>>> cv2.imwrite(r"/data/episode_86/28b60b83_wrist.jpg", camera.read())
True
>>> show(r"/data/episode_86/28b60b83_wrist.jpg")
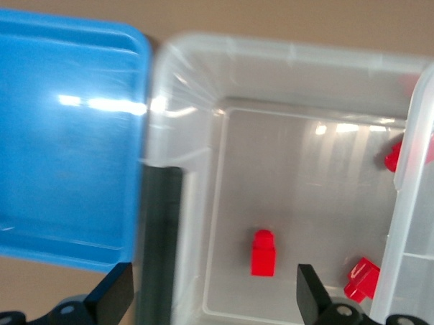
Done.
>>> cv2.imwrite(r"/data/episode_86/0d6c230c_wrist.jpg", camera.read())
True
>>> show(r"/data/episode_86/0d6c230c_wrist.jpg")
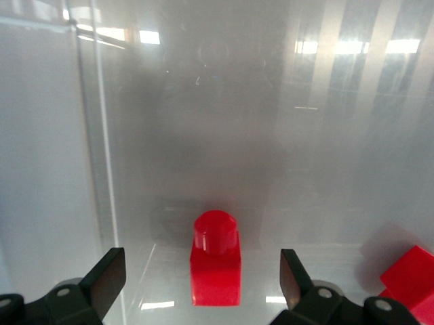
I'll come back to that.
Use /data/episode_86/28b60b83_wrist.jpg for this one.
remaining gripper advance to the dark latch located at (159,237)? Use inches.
2.2 inches.

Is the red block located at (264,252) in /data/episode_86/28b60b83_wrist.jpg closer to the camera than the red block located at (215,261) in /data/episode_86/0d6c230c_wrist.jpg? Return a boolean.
False

